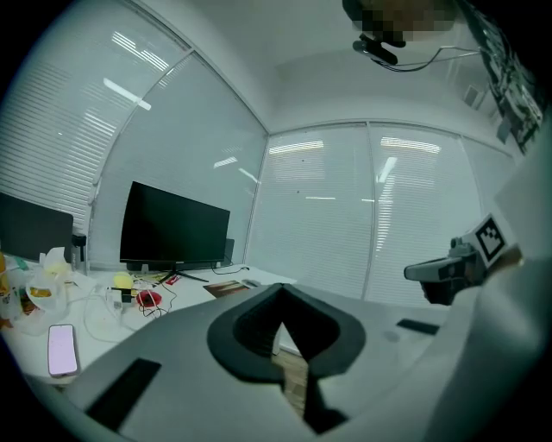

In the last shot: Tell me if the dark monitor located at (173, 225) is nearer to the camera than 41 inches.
yes
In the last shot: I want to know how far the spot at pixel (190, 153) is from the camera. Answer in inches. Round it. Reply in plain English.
Depth: 29 inches.
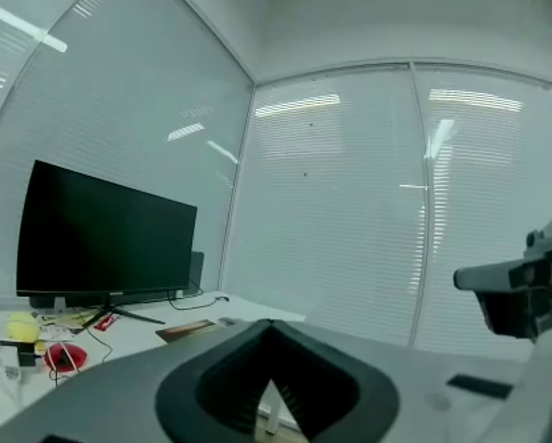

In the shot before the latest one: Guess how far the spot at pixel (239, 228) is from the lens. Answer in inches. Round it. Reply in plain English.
Close to 50 inches.
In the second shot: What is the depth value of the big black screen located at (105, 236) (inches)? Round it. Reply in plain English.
Close to 20 inches.
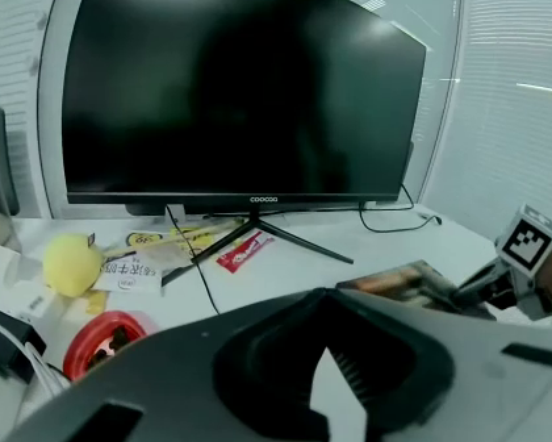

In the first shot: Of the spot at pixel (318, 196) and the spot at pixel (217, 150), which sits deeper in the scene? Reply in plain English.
That's the spot at pixel (318, 196).
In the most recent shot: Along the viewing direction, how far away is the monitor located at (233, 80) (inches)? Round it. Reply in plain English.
Estimated at 9 inches.
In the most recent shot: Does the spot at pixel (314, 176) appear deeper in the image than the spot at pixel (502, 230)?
no
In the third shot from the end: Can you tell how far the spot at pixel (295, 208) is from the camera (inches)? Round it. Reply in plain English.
The depth is 48 inches.
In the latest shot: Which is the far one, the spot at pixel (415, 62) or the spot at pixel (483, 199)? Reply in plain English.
I'd go with the spot at pixel (483, 199).
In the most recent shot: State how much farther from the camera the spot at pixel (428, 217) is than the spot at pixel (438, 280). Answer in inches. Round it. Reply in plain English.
Just about 11 inches.
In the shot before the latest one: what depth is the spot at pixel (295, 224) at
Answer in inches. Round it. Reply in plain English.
46 inches.
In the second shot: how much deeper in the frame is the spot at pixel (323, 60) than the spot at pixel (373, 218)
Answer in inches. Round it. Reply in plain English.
12 inches.
